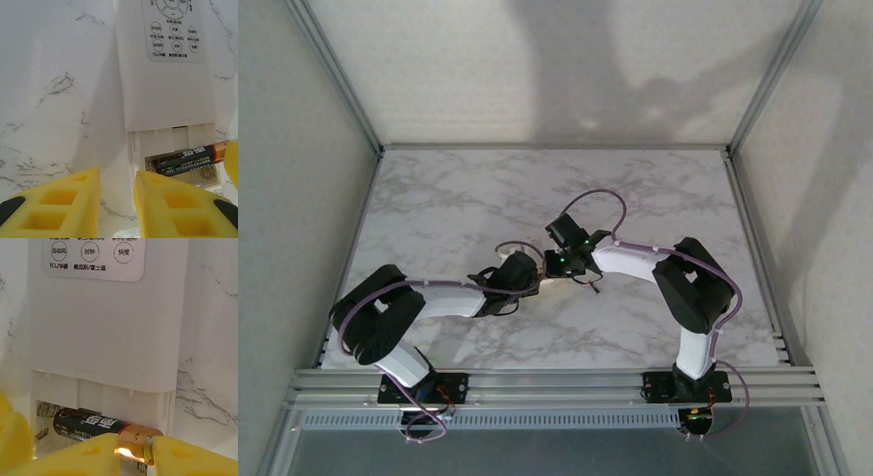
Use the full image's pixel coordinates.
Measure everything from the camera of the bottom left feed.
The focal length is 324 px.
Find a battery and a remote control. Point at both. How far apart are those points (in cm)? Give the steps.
Battery: pixel (81, 423), depth ≈ 10.8 cm
Remote control: pixel (110, 323), depth ≈ 9.8 cm
Gap across the image ≈ 3.5 cm
Depth gap = 10.8 − 9.8 = 1.0 cm
Distance = √(gap across the image² + depth gap²) = √(3.5² + 1.0²) = 3.6 cm
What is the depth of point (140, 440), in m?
0.097
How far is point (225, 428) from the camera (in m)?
0.106
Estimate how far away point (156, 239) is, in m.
0.090
